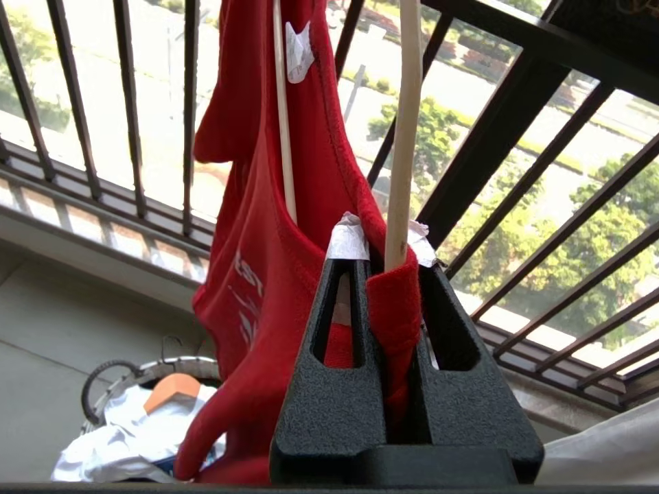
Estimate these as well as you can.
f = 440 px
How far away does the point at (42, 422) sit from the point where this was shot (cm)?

Estimated at 95.0 centimetres.

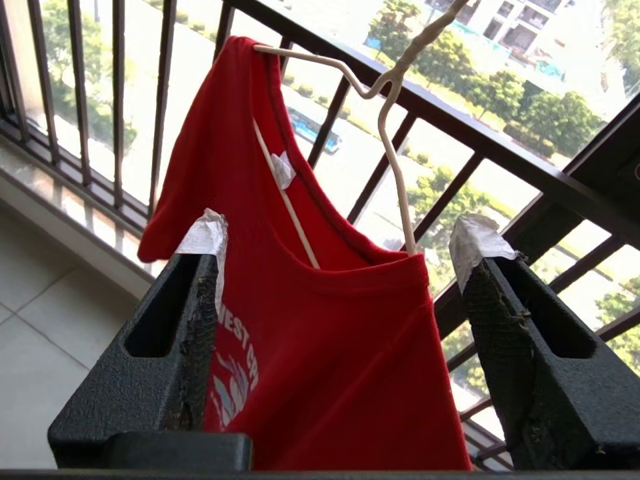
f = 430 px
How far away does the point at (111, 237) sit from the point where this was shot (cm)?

Estimated at 109.3 centimetres.

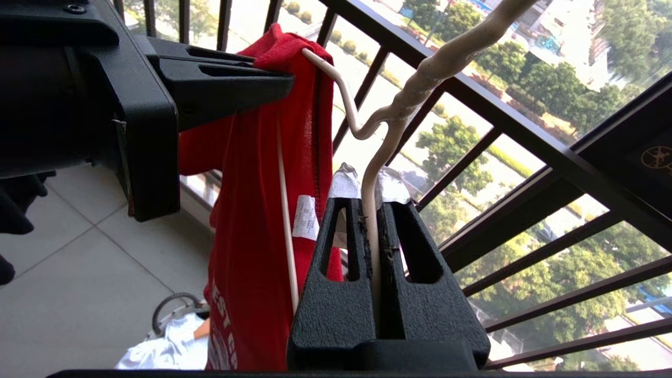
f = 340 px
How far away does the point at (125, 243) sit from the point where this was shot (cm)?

Estimated at 106.5 centimetres.

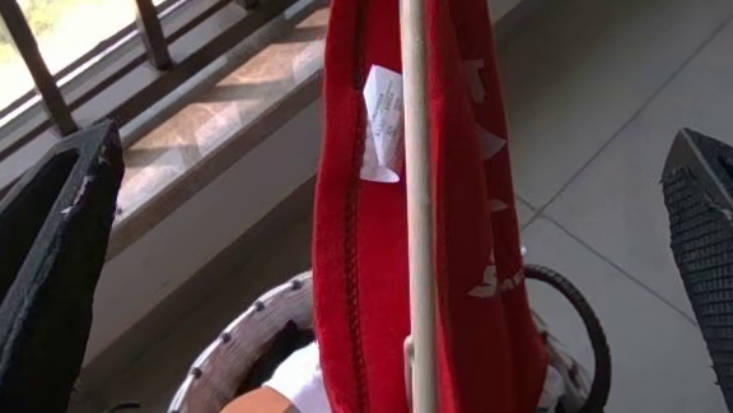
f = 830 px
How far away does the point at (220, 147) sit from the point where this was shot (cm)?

Estimated at 76.2 centimetres.

